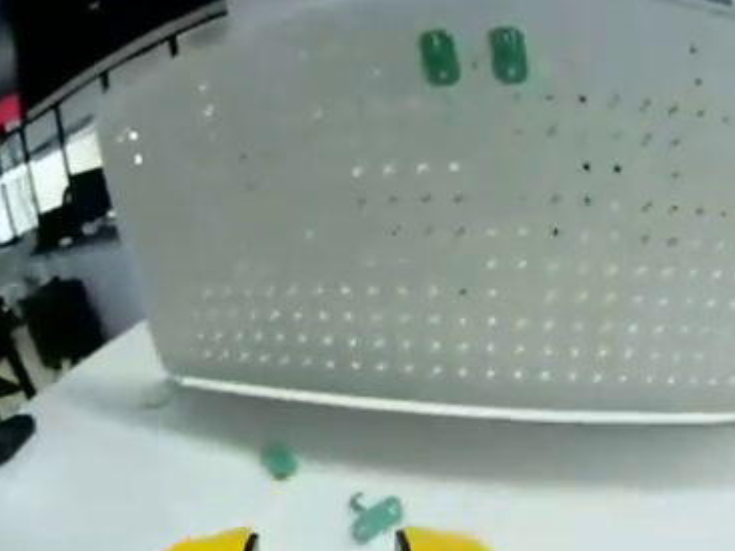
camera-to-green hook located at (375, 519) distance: 26.6 cm
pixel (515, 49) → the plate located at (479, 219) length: 13.8 cm
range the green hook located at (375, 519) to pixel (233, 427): 20.2 cm
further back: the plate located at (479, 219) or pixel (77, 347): pixel (77, 347)
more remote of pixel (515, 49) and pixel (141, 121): pixel (141, 121)
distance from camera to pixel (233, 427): 40.4 cm
